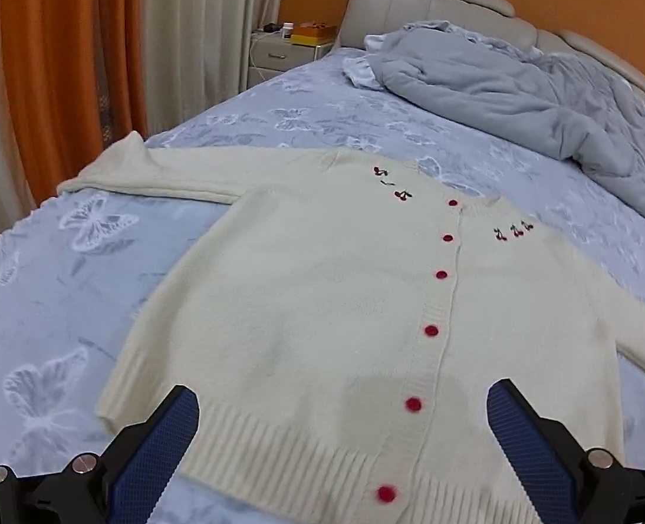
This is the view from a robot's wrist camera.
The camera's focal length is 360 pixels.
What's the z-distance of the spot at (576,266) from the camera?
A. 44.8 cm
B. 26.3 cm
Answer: A
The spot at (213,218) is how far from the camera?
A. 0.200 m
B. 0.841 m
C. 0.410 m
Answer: C
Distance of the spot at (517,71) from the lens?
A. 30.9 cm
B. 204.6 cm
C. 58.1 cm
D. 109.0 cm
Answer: D
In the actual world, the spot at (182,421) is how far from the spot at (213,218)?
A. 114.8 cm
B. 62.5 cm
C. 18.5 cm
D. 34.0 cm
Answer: D
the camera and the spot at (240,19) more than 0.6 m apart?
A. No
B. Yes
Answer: B
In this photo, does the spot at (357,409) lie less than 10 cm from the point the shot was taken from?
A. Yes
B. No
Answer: B
